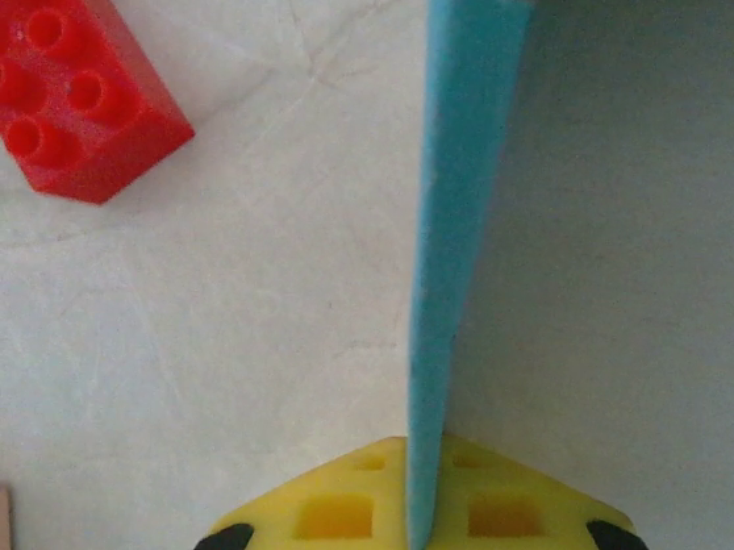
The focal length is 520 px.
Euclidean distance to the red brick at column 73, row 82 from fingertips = 103 mm
